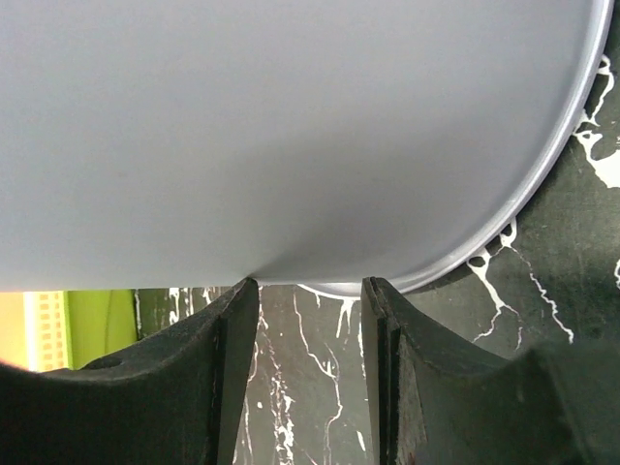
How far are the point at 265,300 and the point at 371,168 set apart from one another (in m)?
0.193

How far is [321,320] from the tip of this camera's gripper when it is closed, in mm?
106

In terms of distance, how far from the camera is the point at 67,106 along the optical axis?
90 mm

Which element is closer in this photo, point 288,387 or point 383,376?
point 383,376

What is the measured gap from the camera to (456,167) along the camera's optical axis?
13.0cm

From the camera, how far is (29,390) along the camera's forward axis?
0.041 m

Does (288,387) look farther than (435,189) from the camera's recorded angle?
Yes

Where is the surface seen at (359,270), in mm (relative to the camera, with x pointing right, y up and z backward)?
(19, -15, -160)

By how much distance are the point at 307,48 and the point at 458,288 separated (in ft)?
0.406

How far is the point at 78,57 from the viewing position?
0.085 meters

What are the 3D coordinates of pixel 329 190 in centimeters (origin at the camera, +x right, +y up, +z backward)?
(0.6, 1.2, -12.3)

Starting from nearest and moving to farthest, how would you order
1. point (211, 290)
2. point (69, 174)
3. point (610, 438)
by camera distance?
point (610, 438) → point (69, 174) → point (211, 290)

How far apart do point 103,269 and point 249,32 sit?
3.14 inches

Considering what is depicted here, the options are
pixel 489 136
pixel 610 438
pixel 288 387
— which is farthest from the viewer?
pixel 288 387

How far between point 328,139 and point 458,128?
0.130 feet

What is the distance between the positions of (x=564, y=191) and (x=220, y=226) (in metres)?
0.119

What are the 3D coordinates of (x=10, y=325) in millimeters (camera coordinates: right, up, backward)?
(-329, -103, -474)

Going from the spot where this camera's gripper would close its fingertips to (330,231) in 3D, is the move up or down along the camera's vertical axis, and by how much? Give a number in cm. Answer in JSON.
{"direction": "up", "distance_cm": 1.9}

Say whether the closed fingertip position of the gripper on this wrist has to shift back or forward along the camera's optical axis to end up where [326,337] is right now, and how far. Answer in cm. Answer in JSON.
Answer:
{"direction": "forward", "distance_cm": 9.6}

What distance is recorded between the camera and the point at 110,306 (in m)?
0.491

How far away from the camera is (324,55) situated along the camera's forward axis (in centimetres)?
9.7

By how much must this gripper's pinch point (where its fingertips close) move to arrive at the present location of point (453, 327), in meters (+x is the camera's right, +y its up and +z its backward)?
(0.063, -0.023, -0.030)

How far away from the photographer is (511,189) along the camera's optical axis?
0.145m

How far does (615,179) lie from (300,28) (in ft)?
0.371

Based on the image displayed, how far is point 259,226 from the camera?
0.126 metres

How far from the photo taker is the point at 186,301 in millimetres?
401
